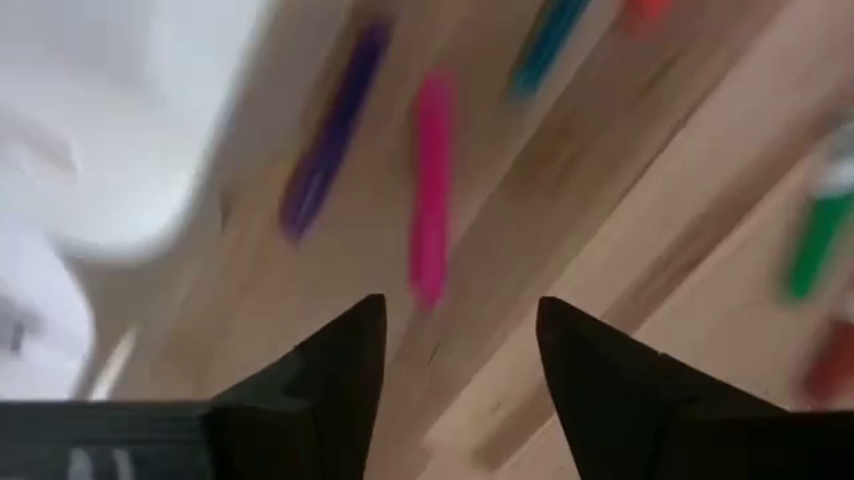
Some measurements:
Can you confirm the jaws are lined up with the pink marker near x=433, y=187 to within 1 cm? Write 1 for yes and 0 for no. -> 0
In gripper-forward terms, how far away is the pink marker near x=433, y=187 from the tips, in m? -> 0.069 m
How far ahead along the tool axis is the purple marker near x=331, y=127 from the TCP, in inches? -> 2.9 in
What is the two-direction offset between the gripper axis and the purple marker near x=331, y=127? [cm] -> 4.8 cm left, 4.1 cm up
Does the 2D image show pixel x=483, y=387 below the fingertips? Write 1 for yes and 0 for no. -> 1
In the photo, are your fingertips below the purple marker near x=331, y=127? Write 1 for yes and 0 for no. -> 1
